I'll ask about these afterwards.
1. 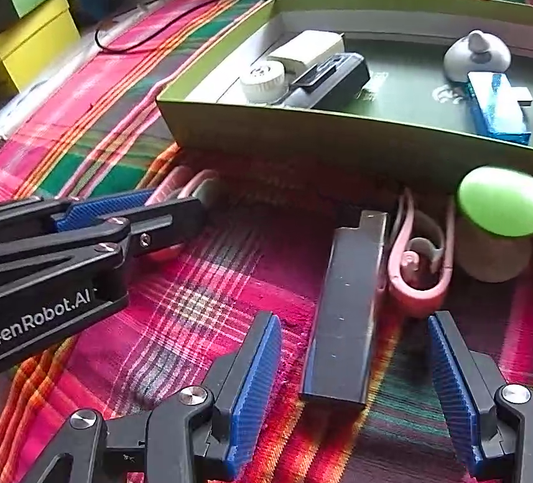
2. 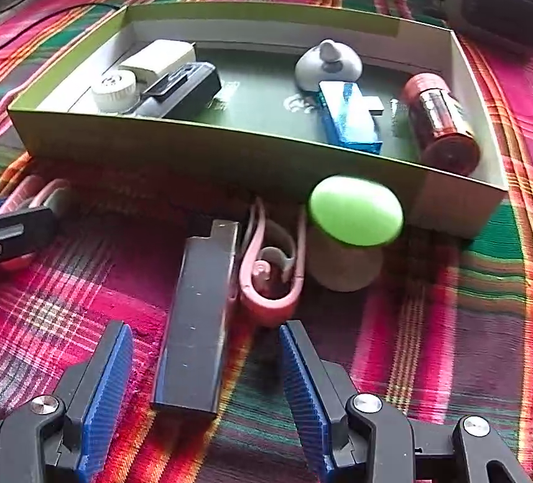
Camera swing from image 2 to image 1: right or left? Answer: left
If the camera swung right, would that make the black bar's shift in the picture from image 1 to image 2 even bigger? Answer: yes
